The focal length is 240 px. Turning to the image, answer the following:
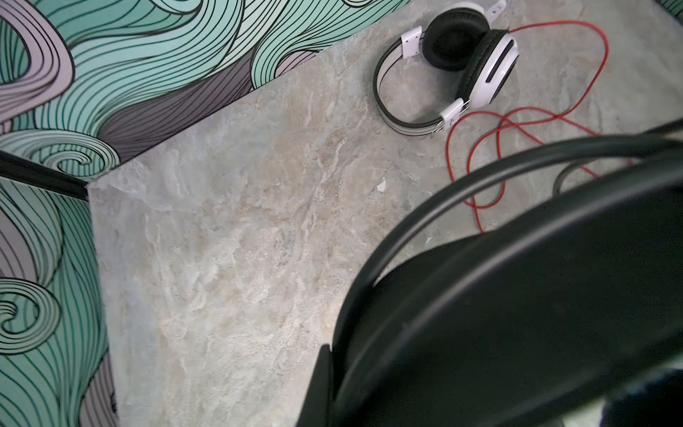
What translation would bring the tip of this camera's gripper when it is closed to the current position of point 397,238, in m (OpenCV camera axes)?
(0.020, -0.045, -0.019)

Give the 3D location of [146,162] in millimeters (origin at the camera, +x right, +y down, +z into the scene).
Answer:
(-406, -114, 513)

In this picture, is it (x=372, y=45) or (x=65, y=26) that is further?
(x=372, y=45)

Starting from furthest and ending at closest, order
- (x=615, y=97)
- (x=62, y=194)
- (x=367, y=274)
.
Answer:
(x=62, y=194), (x=615, y=97), (x=367, y=274)

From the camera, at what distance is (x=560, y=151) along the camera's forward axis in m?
0.06

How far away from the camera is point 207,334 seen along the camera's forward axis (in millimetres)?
406

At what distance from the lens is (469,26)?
0.36 meters

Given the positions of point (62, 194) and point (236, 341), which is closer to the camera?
point (236, 341)

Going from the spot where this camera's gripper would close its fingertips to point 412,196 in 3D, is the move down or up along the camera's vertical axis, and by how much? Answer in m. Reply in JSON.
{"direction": "up", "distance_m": 0.087}

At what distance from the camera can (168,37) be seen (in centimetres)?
39.8

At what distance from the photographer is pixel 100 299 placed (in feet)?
1.64

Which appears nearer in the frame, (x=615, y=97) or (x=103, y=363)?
(x=615, y=97)

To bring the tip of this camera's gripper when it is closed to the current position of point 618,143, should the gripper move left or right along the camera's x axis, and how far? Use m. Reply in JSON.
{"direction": "right", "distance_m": 0.075}

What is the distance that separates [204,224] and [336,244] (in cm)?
25.8

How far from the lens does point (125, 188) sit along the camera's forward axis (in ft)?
1.66

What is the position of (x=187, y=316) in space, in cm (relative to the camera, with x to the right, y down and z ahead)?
(-26.0, 15.9, 41.8)

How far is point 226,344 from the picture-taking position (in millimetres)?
397

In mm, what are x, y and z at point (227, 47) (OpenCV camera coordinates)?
(-203, -300, 446)

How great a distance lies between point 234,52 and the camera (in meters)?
0.46

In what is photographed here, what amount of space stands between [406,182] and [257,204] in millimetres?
271

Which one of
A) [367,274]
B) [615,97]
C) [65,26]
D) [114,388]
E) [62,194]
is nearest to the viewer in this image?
[367,274]

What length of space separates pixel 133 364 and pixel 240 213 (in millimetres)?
300

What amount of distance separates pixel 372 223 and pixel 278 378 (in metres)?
0.27

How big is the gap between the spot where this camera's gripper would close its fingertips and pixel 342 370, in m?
0.02

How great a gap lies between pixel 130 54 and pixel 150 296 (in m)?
0.39

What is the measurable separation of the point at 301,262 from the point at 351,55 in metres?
0.40

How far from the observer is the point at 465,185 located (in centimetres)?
6.9
